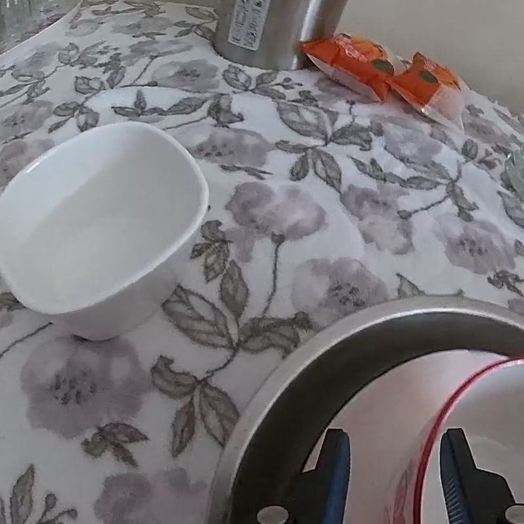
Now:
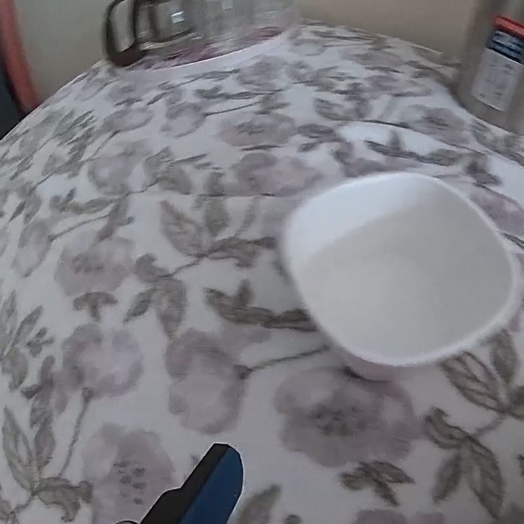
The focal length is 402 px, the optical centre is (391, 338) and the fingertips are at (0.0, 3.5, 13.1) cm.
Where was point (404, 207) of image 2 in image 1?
[113, 160]
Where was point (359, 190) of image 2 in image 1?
[64, 154]
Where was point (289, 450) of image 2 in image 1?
[36, 428]
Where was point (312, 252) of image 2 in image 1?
[29, 229]
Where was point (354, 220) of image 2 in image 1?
[67, 185]
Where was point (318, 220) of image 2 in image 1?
[25, 196]
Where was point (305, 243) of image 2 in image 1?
[14, 223]
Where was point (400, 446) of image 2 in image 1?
[131, 403]
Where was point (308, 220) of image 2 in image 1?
[12, 199]
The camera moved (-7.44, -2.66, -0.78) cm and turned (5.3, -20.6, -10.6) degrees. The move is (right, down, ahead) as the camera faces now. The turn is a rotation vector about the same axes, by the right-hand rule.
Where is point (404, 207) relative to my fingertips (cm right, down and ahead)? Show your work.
In image 1: (113, 160)
Lens distortion: too large to triangulate
Estimated depth ≈ 23.0 cm
Right of the camera ≈ 0.8 cm
Down from the camera ≈ -7.8 cm
Offset = (right, down, depth) - fingertips = (0.8, -7.8, 23.0) - (0.0, 3.5, 13.1) = (0.8, -11.3, 9.9) cm
Would closing now pinch that exact spot? no
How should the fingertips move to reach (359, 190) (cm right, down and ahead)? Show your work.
In image 1: (64, 154)
Lens distortion: too large to triangulate
Estimated depth ≈ 21.1 cm
Right of the camera ≈ -1.8 cm
Down from the camera ≈ -8.2 cm
Offset = (right, down, depth) - fingertips = (-1.8, -8.2, 21.1) - (0.0, 3.5, 13.1) = (-1.8, -11.7, 8.0) cm
Would closing now pinch that exact spot? no
